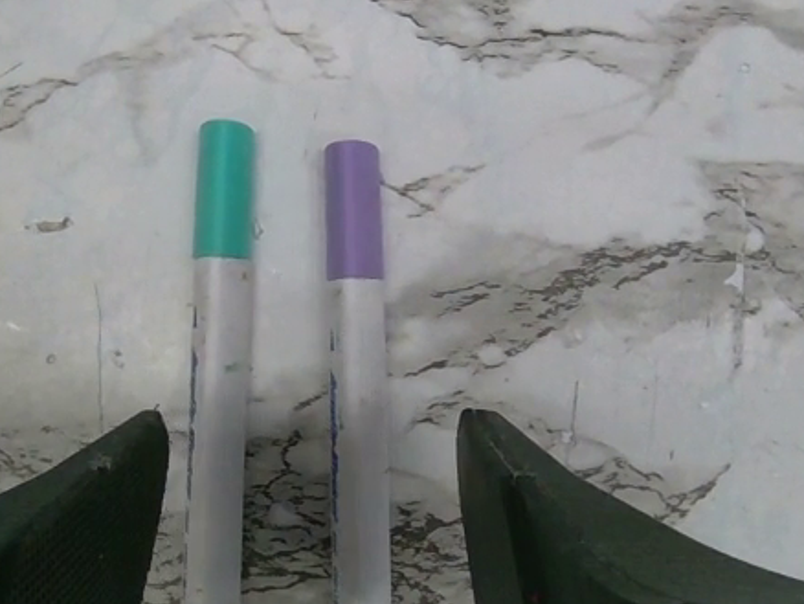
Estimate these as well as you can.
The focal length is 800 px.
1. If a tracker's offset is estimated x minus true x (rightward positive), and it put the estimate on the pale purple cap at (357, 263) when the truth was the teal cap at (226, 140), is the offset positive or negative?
positive
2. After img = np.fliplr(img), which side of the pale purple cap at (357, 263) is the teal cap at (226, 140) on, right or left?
right
